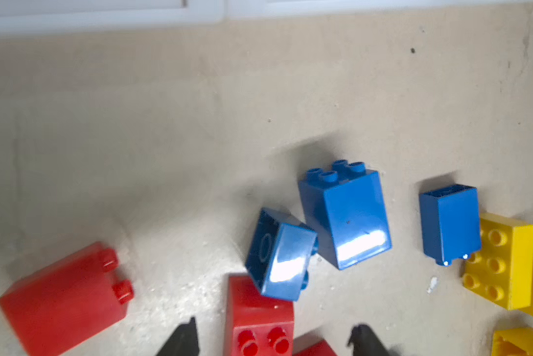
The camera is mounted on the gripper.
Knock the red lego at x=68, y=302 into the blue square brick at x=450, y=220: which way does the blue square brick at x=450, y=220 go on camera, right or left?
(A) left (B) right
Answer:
(B)
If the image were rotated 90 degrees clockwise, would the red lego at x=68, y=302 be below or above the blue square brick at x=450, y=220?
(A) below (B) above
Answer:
(B)
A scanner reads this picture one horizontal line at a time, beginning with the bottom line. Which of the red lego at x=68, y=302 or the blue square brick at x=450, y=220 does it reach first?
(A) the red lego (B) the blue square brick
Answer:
(A)
